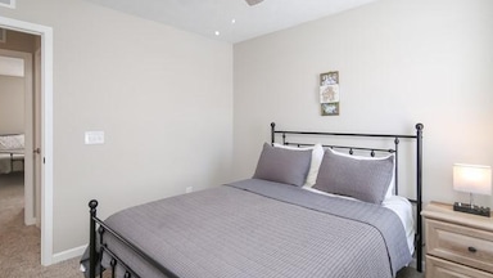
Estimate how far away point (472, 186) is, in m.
2.12
